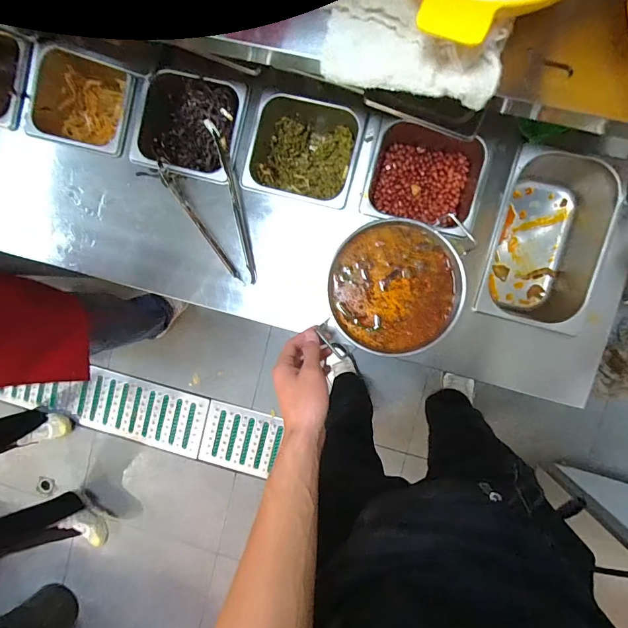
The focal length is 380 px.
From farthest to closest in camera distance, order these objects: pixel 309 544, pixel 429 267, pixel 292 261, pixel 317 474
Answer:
pixel 292 261, pixel 429 267, pixel 317 474, pixel 309 544

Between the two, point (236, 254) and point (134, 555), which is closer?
point (236, 254)

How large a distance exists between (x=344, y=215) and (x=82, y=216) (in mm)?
435

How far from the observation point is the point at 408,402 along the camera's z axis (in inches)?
53.34

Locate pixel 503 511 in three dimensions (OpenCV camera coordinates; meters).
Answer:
(0.208, 0.217, 0.418)

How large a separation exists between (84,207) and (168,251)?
164 mm

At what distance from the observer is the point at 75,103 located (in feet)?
2.253

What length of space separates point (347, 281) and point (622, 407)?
1265 millimetres

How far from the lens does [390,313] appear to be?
54.3 centimetres

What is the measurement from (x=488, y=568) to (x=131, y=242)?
2.137ft

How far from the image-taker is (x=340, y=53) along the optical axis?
0.373m

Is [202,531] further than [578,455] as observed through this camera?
Yes

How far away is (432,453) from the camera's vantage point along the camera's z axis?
34.13 inches

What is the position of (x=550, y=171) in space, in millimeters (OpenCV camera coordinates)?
(388, -233, 625)

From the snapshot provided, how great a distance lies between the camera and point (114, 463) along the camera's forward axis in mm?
1544

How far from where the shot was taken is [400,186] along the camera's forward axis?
2.104 ft

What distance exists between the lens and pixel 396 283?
53.8 centimetres

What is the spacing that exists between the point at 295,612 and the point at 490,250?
51.5cm

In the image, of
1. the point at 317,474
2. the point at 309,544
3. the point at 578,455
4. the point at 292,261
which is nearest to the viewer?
the point at 309,544

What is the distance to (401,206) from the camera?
645 millimetres

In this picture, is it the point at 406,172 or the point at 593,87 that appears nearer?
the point at 593,87

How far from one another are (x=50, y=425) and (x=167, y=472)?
1.658 feet

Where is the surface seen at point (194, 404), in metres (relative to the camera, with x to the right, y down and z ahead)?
(-0.460, 0.348, 1.463)
